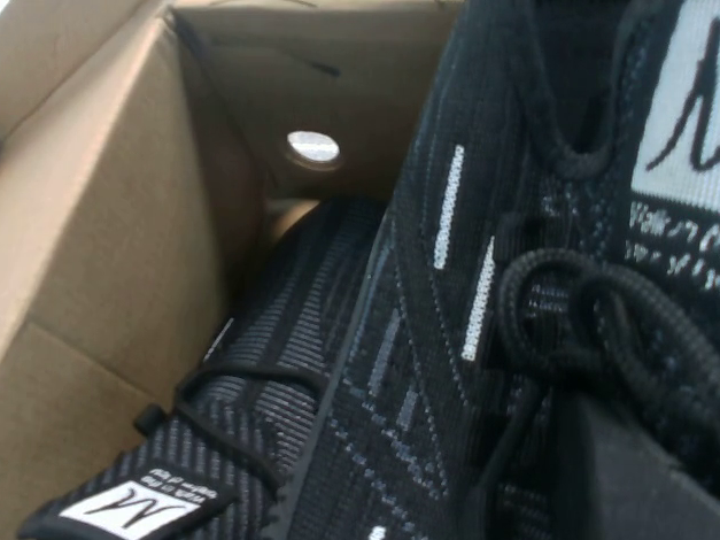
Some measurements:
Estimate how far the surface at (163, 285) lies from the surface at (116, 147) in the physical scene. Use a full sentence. A straight line from the surface at (116, 147) to the surface at (163, 285) would be 6.0 centimeters long.
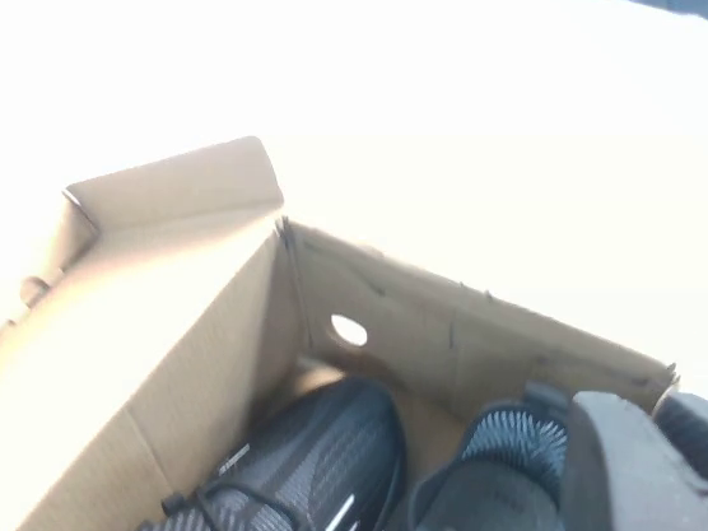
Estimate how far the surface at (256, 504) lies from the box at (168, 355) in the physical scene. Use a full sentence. A straight line from the box at (168, 355) to the surface at (256, 504) would be 8.3 centimeters long.
